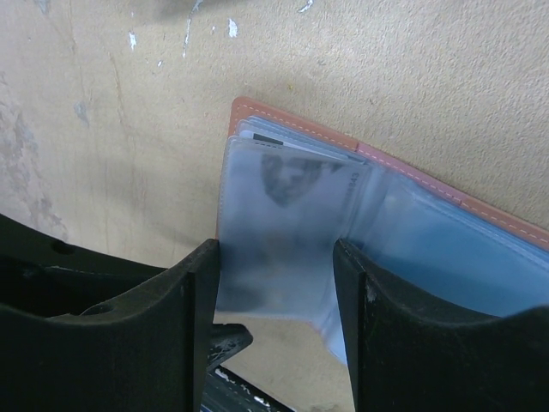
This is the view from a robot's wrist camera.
Prompt: Depth estimate for the point at (166, 260), please. In m, please. Number only.
Response: 0.247

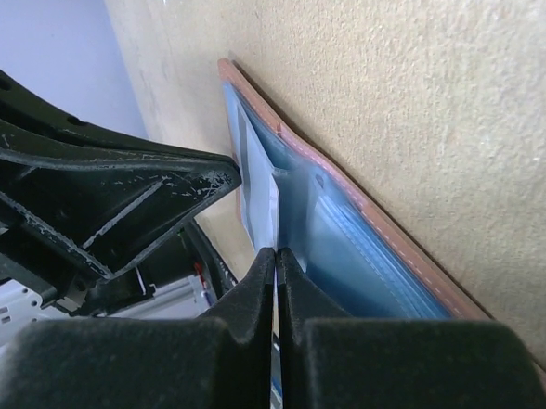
Prompt: Depth estimate for the point at (420, 146), please. In m, please. Number only.
Response: 0.078

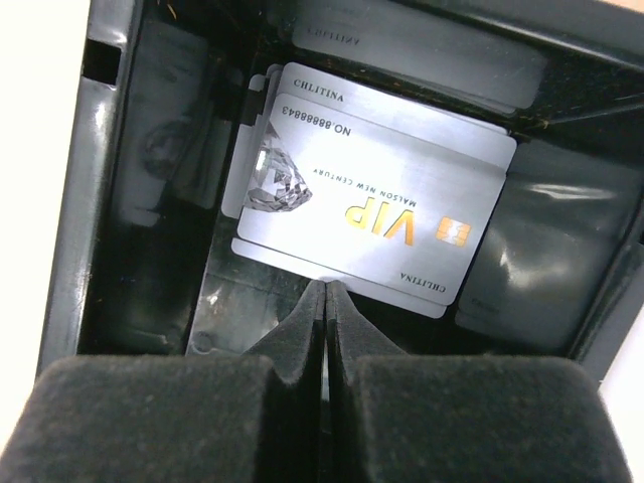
Prompt: Depth estimate for the point at (421, 163), please. In m, please. Number only.
Response: 0.146

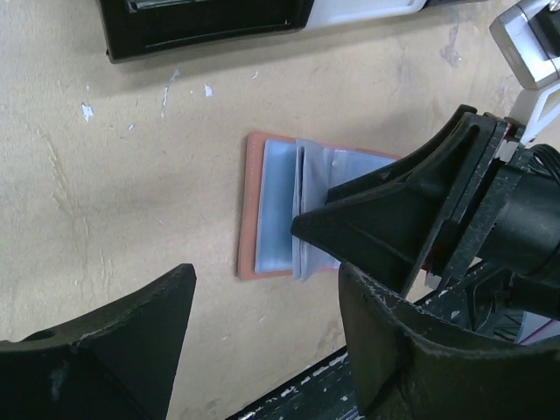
Prompt: Depth estimate for the point at (111, 174), please. In m, please. Number only.
Response: 0.191

